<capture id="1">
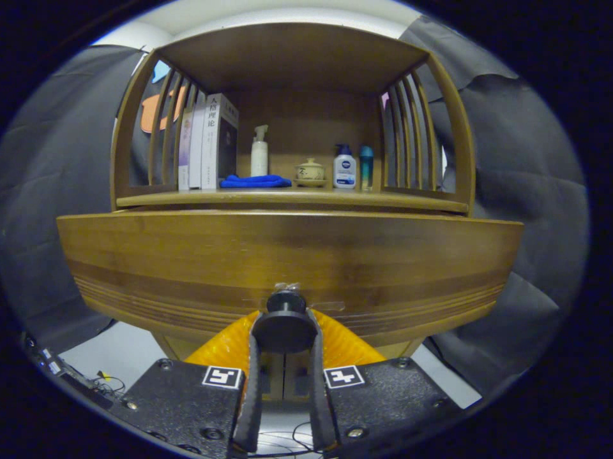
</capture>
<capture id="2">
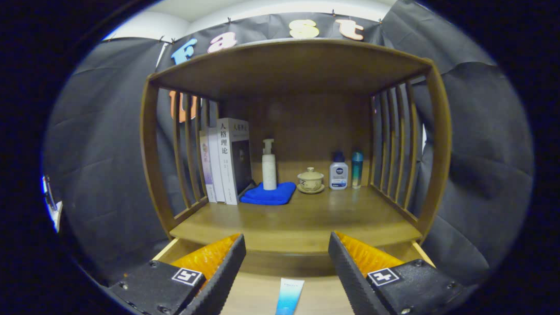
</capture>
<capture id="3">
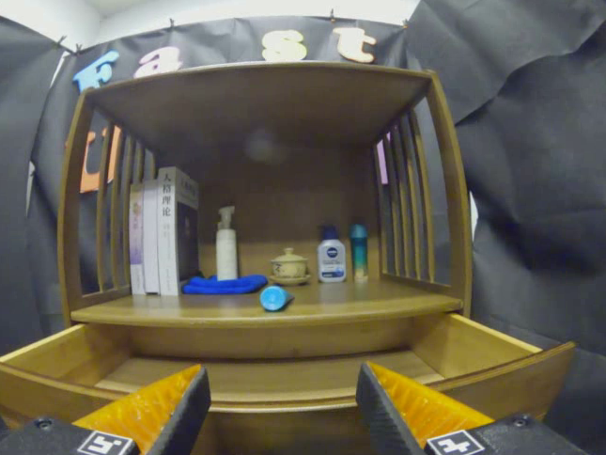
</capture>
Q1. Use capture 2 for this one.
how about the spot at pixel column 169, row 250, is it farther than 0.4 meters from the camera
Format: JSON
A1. {"result": false}

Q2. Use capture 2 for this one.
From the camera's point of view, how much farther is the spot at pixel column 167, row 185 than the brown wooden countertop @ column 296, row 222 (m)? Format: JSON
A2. {"result_m": 0.720}

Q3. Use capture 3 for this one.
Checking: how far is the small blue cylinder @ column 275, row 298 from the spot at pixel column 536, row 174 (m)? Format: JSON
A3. {"result_m": 0.781}

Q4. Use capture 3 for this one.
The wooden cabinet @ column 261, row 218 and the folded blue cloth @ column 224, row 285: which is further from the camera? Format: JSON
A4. {"result": "wooden cabinet"}

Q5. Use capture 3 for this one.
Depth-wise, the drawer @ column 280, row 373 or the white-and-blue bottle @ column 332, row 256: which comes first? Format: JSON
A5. {"result": "drawer"}

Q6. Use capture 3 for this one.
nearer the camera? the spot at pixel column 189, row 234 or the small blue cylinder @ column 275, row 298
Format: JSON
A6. {"result": "small blue cylinder @ column 275, row 298"}

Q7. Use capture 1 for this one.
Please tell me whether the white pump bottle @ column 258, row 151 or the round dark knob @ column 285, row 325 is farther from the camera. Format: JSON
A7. {"result": "white pump bottle"}

